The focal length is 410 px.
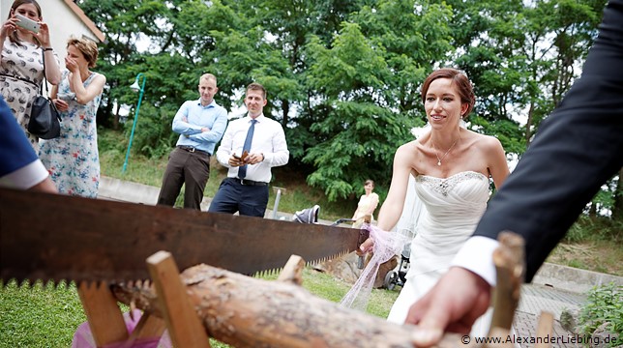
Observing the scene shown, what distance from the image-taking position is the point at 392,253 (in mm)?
3219

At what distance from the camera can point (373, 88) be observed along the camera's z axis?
15.4 m

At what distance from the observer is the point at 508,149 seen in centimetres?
1512

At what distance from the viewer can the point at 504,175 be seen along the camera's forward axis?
3064 millimetres

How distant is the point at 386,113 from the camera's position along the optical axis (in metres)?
14.6

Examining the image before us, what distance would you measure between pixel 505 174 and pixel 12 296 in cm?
402

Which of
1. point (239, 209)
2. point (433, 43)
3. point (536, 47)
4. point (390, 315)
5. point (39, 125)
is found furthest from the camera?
point (536, 47)

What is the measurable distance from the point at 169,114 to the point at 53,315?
53.7 feet

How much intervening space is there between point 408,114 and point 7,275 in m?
15.5

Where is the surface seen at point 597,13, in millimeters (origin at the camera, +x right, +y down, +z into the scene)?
(11322, -6379, 16328)

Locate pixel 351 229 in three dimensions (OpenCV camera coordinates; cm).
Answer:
(28, 39, 288)

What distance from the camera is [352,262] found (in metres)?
7.80

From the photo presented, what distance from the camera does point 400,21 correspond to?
16.3 metres

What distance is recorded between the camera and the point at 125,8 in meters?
22.7

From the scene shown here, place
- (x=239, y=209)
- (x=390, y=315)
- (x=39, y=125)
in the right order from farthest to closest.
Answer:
(x=239, y=209) → (x=39, y=125) → (x=390, y=315)

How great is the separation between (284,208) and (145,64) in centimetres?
1145

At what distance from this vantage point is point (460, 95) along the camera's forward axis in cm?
297

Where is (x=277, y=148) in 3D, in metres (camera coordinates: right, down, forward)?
(-0.44, -0.33, 5.25)

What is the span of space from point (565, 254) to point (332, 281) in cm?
1027

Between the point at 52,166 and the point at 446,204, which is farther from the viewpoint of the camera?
the point at 52,166

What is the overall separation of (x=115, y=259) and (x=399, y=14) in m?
16.9

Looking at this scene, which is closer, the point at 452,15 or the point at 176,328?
the point at 176,328

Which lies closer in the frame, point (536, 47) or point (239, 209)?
point (239, 209)
